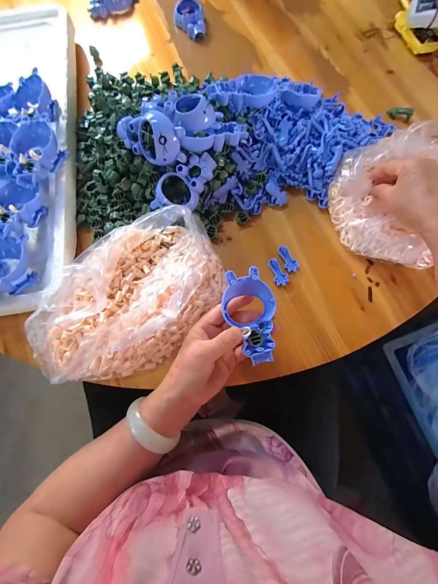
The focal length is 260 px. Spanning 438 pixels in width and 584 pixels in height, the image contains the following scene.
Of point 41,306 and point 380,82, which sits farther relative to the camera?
point 380,82

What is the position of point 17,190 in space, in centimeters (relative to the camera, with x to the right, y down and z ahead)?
(-27.3, -13.7, 35.5)

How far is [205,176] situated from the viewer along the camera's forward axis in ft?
1.15

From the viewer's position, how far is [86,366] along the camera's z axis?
0.32m

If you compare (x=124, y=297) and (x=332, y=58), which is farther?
(x=332, y=58)

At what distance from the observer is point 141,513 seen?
0.23 meters

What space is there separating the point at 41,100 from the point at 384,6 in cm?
70.2

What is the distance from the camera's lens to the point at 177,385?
0.921ft

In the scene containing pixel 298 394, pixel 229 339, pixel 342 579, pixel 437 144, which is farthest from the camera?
pixel 298 394

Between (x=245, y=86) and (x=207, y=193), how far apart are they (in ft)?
0.55

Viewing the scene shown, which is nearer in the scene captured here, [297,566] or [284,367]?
[297,566]

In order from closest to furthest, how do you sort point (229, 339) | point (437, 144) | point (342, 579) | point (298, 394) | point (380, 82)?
point (342, 579)
point (229, 339)
point (437, 144)
point (380, 82)
point (298, 394)

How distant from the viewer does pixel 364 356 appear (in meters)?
0.87

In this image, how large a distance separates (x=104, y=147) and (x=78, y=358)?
0.30 meters

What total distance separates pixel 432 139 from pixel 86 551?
1.837 feet

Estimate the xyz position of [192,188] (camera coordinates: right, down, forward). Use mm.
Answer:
(-36, -136, 346)

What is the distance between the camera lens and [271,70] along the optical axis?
1.636 feet

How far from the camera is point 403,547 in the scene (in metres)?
0.20

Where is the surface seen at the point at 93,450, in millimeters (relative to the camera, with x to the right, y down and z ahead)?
(-144, 183, 301)

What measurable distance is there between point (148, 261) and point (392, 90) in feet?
1.70

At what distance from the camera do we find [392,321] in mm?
346

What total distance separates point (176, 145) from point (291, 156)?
0.540 ft

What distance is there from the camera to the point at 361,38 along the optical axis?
0.52 metres
